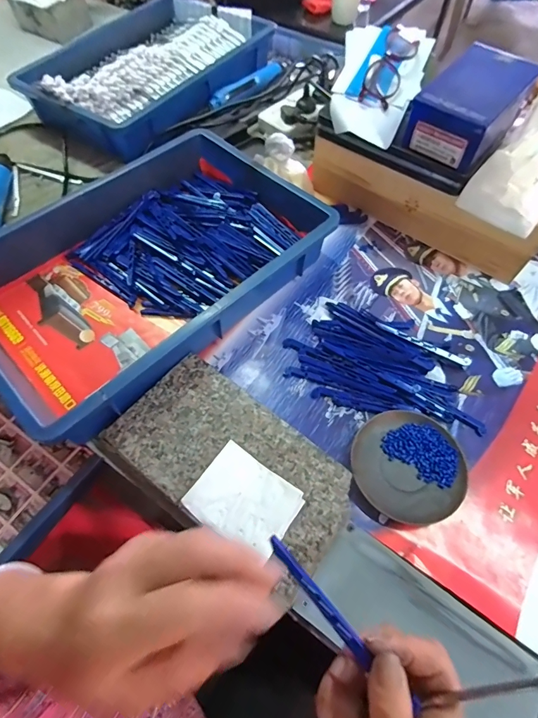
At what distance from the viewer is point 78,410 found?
0.363m

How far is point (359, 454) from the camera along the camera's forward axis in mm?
408

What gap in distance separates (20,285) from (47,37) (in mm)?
799

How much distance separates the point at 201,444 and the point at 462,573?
27.7 centimetres

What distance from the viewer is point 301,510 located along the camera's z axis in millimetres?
369

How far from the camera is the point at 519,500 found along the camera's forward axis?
1.306 ft

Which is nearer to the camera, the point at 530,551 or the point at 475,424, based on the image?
the point at 530,551

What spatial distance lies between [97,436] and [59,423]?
76 mm

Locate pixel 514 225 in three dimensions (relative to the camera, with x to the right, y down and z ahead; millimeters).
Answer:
(280, -152, 441)

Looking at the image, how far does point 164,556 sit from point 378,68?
601mm

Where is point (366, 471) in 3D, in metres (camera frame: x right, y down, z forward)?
(0.101, 0.116, 0.400)

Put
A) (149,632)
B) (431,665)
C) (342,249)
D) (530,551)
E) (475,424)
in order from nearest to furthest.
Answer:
(149,632)
(431,665)
(530,551)
(475,424)
(342,249)

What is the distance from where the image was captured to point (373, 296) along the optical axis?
53.2cm

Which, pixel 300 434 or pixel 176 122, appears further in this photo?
pixel 176 122

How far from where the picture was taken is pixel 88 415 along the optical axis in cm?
36.7

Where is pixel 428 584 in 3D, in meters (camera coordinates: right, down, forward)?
(0.147, 0.208, 0.355)

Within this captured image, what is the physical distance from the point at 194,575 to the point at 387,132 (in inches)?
20.64

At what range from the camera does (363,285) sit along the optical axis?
0.540 metres

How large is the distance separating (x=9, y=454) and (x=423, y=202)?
0.710 m

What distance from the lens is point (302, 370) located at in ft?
1.544

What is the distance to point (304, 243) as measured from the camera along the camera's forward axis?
47.6cm

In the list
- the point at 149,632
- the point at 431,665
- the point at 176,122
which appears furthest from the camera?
the point at 176,122

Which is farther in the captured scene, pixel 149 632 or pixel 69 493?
pixel 69 493
